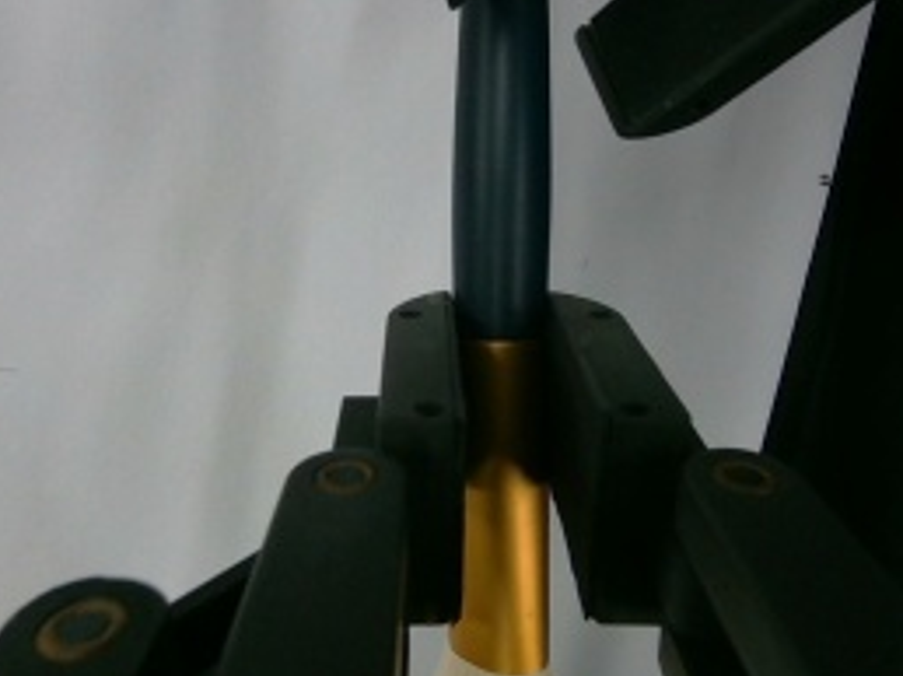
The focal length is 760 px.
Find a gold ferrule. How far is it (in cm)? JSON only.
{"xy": [502, 628], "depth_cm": 9.0}
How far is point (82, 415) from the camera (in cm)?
17.8
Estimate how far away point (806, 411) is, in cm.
20.2
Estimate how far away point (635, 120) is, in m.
0.113
